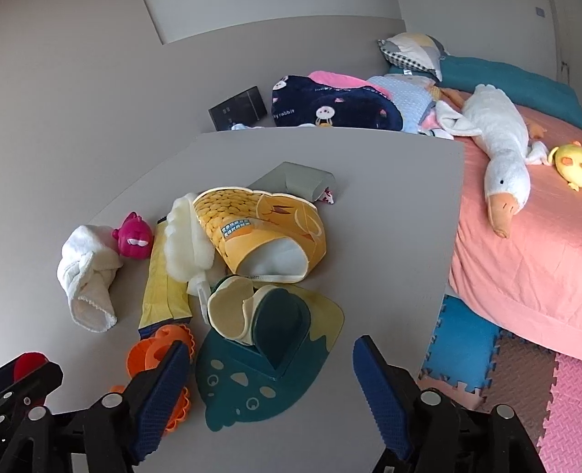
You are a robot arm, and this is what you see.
1. Which of these two is further from the camera: the yellow snack bag at <271, 233>, the grey box at <298, 178>?
The grey box
2. Along the viewing direction, how far away is point <370, 216>? A rough figure will do. Say it as you would aloud.
Nine inches
3. What distance separates the dark teal bib at <266, 389> from the camera? A rough figure will do. Say it as you would aloud.
Five inches
4. How far does the camera sit from the yellow wrapper at <161, 293>? A rough figure will do. Say it as you would aloud.
Seven inches
5. Estimate depth: point <106, 387>. A rough figure will do. Say it as you would aloud.
Six inches
6. Estimate the real-world distance between the yellow wrapper at <161, 293> and the yellow snack bag at <271, 233>. A rough figure will do. Say it as you would aloud.
Four inches
